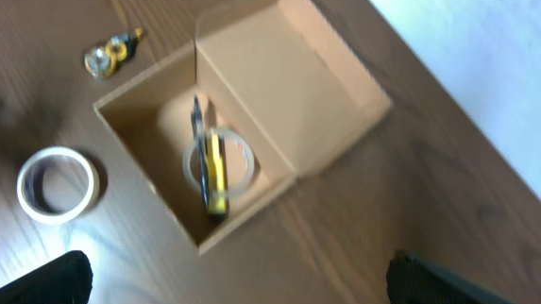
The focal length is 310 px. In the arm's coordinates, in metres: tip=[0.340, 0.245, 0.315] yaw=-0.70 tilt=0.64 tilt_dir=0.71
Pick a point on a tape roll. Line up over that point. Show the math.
Tape roll: at (55, 153)
Spot straight below the gripper: (209, 240)
Error right in the image ≈ -0.196 m
Error up in the image ≈ 0.103 m
Image right, in the arm's axes = (cos(yaw), sin(yaw)) = (cos(-0.70), sin(-0.70)) = (0.765, -0.644)
Image up, in the arm's axes = (-sin(yaw), cos(yaw)) = (0.644, 0.765)
Move = error right × image right + error up × image up = -0.196 × (0.765, -0.644) + 0.103 × (0.644, 0.765) = (-0.084, 0.205) m
New position = tip + move = (0.340, 0.245) + (-0.084, 0.205) = (0.256, 0.450) m
Length of the move = √((-0.084)² + 0.205²) = 0.222 m
Already lined up (within 0.02 m)? 0.222 ≥ 0.02, so no
